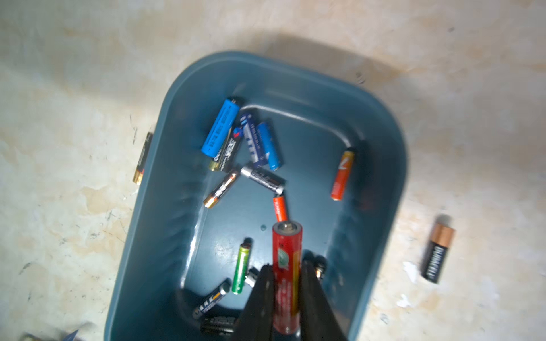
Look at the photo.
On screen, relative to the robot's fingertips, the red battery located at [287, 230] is higher.
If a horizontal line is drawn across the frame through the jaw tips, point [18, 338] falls below it.
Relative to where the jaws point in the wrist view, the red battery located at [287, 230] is 0.030 m up.
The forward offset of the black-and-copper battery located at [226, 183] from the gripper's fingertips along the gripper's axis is 0.091 m.
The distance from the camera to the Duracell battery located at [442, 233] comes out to 0.166 m.
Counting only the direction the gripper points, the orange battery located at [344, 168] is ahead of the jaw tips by 0.093 m.
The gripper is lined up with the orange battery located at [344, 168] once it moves 0.055 m right and 0.010 m up.
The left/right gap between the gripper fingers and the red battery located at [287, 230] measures 0.001 m left.
